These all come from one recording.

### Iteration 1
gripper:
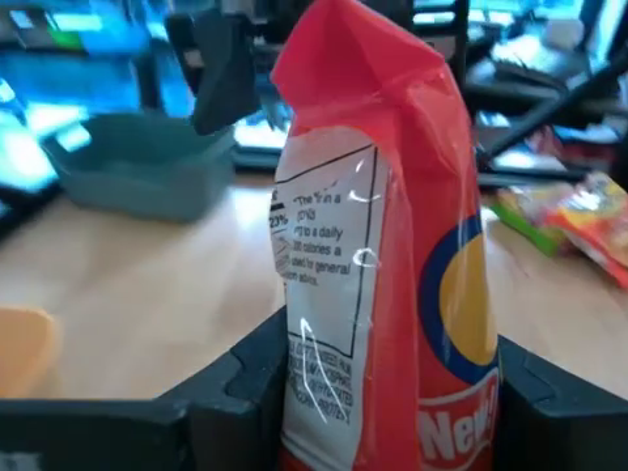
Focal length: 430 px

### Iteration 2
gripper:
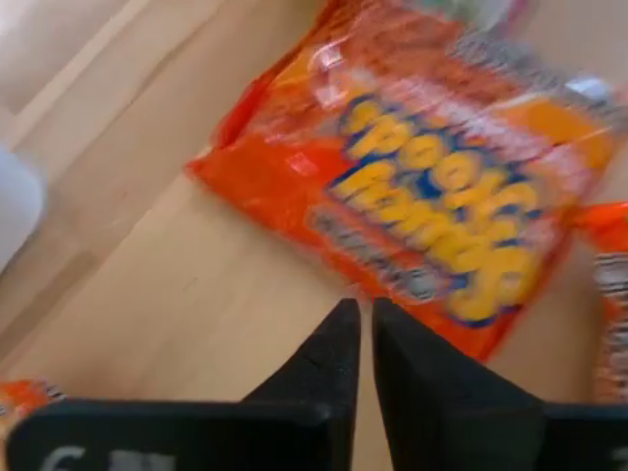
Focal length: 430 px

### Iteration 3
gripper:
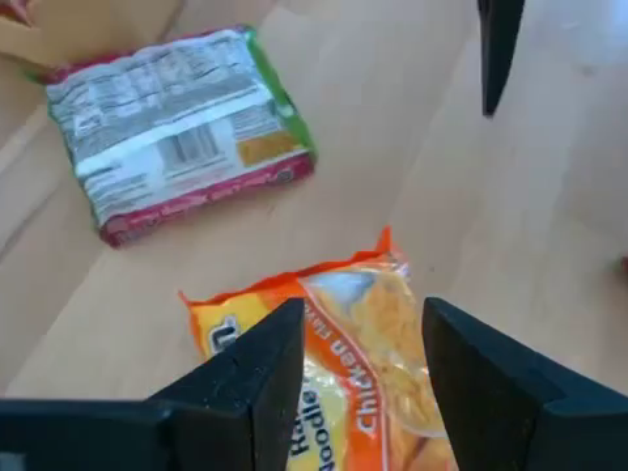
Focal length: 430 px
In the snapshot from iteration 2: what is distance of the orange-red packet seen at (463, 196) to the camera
I'd estimate 0.149 meters.
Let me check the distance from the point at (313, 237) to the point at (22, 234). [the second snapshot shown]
0.133 meters
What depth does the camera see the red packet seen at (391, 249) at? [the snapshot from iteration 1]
Estimated at 0.065 meters.
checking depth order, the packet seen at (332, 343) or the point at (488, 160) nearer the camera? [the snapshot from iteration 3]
The packet seen at (332, 343).
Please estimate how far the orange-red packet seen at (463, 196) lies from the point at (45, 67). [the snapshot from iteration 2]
I'd say 0.219 meters.
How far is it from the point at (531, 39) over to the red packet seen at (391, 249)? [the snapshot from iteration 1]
About 1.431 meters apart.
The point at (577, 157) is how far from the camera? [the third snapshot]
0.284 meters, roughly.
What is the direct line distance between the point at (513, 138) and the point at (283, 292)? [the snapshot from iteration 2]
Roughly 0.106 meters in a straight line.
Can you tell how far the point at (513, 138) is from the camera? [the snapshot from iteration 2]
The camera is 0.151 meters from the point at (513, 138).
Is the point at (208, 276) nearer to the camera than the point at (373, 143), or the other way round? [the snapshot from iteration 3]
The point at (208, 276), I think.
